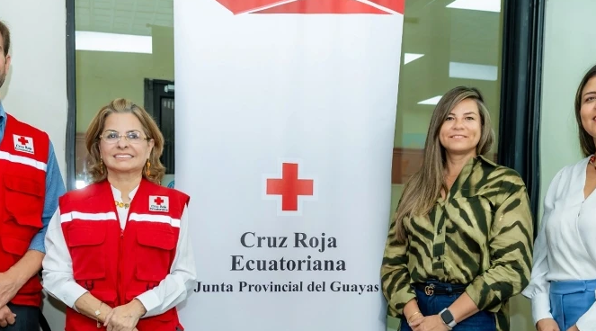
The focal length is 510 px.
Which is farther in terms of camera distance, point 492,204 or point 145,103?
point 145,103

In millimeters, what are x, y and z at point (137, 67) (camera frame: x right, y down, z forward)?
(-607, -369, 1938)

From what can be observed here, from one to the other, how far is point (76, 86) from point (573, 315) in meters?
1.75

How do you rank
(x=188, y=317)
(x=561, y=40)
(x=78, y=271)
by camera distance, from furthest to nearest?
(x=561, y=40) > (x=188, y=317) > (x=78, y=271)

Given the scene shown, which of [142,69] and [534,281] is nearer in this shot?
[534,281]

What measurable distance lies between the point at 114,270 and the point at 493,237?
1.03 m

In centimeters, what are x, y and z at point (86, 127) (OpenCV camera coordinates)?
(-78, -14, 188)

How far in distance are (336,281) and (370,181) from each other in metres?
0.36

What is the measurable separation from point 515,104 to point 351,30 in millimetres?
848

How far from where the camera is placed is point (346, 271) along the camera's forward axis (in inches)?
68.1

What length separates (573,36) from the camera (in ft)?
7.09

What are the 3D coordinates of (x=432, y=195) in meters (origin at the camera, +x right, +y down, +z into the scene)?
(0.39, 0.09, 1.51)

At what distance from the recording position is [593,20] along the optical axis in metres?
2.15

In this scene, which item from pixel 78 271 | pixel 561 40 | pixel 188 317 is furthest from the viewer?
pixel 561 40

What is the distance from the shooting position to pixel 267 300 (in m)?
1.70

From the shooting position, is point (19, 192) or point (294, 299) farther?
point (294, 299)

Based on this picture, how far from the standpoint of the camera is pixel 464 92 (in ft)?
4.93

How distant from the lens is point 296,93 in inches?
68.3

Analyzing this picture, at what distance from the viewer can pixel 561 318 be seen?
4.55ft

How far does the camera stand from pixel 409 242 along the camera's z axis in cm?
155

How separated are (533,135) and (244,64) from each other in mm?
1240

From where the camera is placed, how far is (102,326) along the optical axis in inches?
52.3

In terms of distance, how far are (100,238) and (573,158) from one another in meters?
1.87
